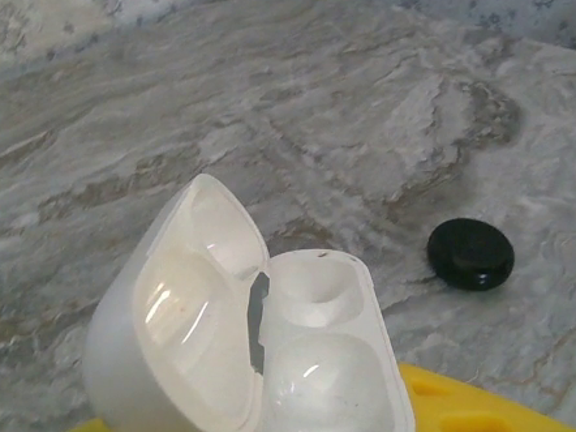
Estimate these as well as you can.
What depth does the camera see pixel (558, 308) at in cm?

28.0 centimeters

What depth does the camera see the charging case at pixel (318, 409) at in cm?

6.4 centimeters

What depth does the camera see the flat black round disc at pixel (471, 255) at in cm?

28.6 centimeters

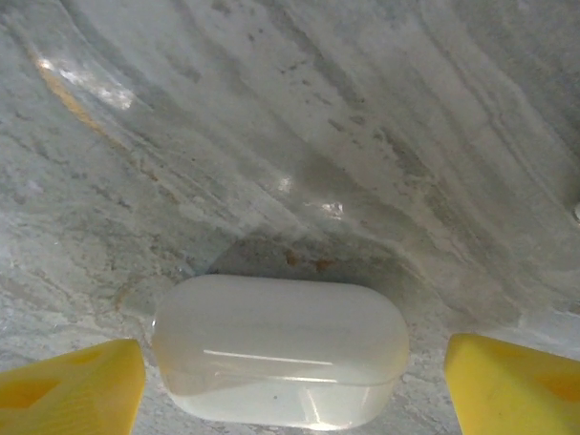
What depth does the camera see the charging case at pixel (280, 351) at in cm?

7.9 centimeters

What depth does the camera see pixel (231, 59) at in cm?

6.4 centimeters

What depth does the camera see pixel (53, 155) at in cm?

7.6 centimeters

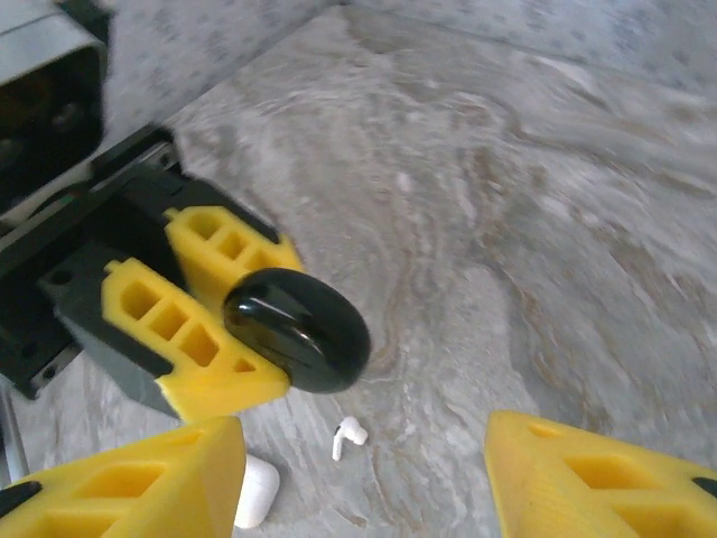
What depth does the camera see the white charging case at pixel (255, 493) at in cm?

31.1 centimeters

What depth does the camera see the glossy black round disc at pixel (300, 327) at in cm?

12.5 centimeters

What depth does the camera see pixel (277, 316) at in cm?

12.6 centimeters

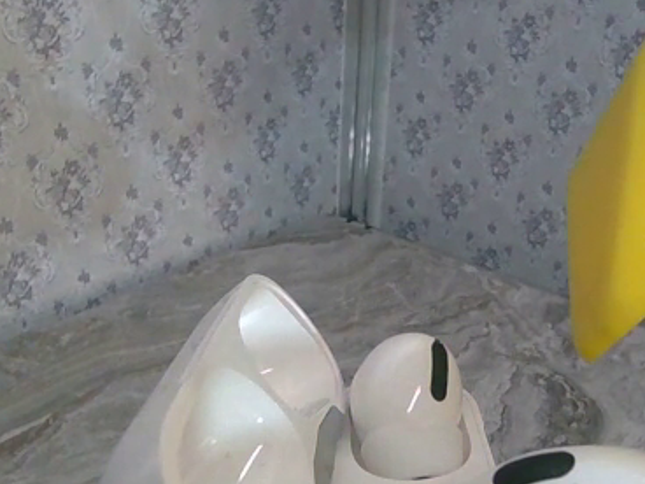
What depth does the camera see pixel (349, 228) at in cm?

82.4 centimeters

What depth does the camera see pixel (540, 220) at in cm?

74.9 centimeters

What depth does the camera see pixel (21, 400) at in cm?

49.2 centimeters

